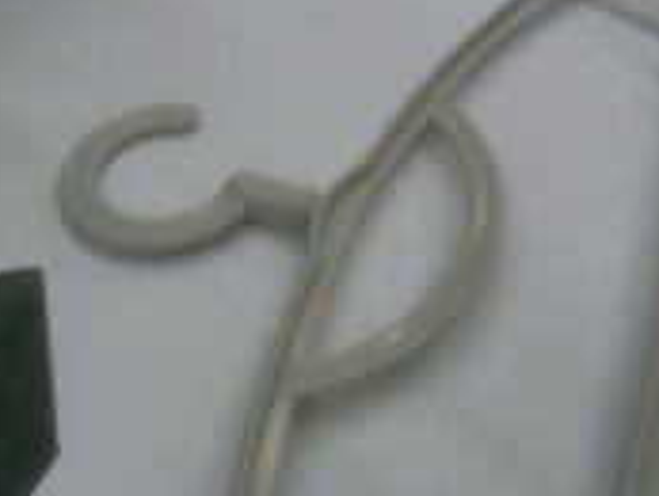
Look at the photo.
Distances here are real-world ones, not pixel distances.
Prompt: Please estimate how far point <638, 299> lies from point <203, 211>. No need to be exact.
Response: 13 centimetres

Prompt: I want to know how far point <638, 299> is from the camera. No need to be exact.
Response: 24 centimetres

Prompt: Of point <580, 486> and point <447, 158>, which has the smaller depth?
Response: point <580, 486>

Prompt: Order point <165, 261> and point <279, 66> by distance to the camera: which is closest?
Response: point <165, 261>

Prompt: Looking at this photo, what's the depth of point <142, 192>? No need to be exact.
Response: 26 centimetres

